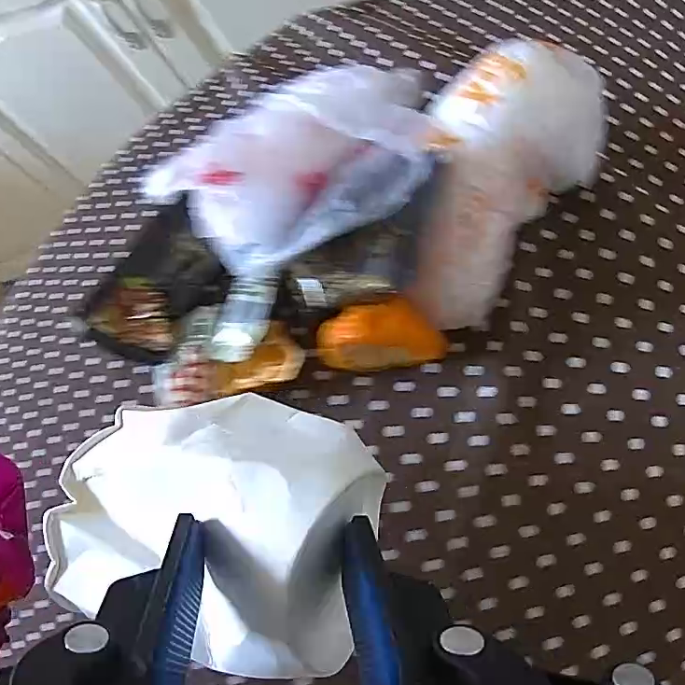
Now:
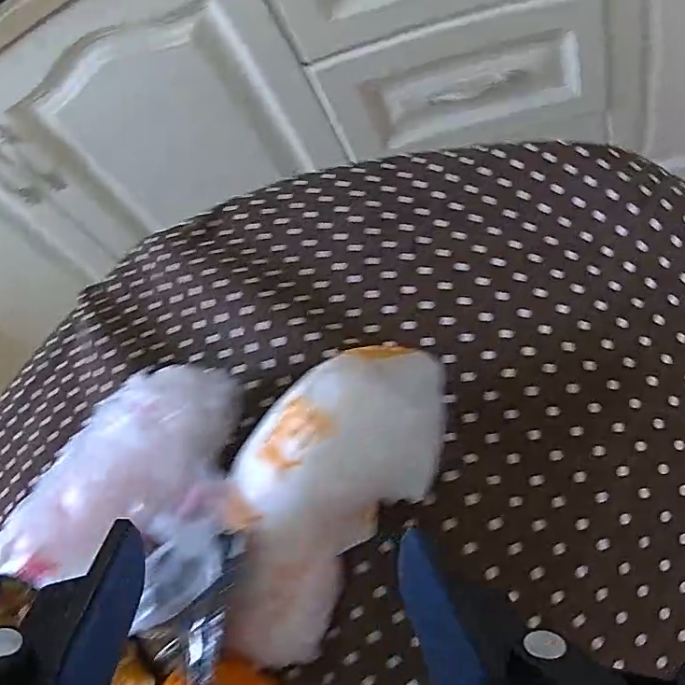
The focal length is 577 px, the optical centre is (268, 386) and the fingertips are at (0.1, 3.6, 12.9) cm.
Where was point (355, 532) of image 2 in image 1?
[526, 201]
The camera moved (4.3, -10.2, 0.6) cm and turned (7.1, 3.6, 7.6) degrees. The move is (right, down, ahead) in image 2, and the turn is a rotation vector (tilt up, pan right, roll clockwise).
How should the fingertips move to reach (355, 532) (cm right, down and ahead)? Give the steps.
Same point in image 1: (526, 201)
Lens distortion: too large to triangulate
Depth by eye ≈ 18.8 cm
Right of the camera ≈ 2.9 cm
Down from the camera ≈ 4.9 cm
From the fingertips = (right, down, depth) - fingertips = (2.9, 4.9, 18.8) - (0.1, 3.6, 12.9) = (2.8, 1.3, 5.9) cm
Is that point where the fingertips would close? no
